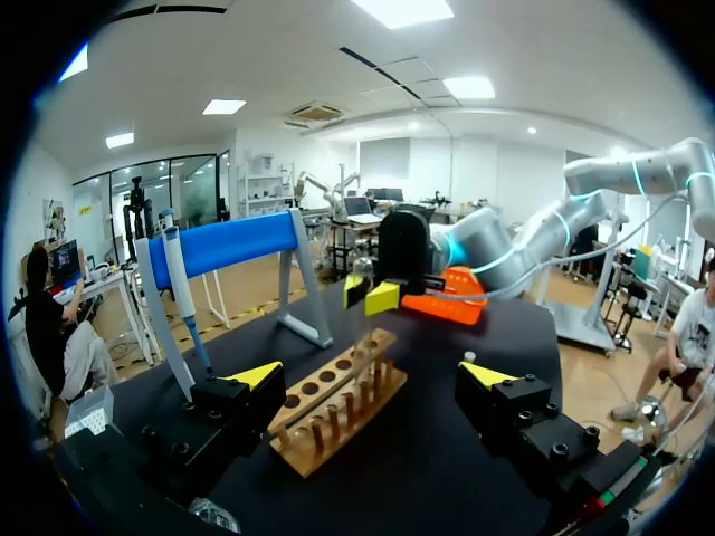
**What's the camera's distance to pixel (388, 185)?**
19.1 ft

**Is pixel (403, 200) nearer the camera than pixel (266, 299), or is it the reverse?**
pixel (266, 299)

**Which is farther away in this picture, pixel (226, 374) or pixel (322, 127)?**
pixel (322, 127)

**Tell me the distance between the camera and pixel (447, 193).**
16.4 ft

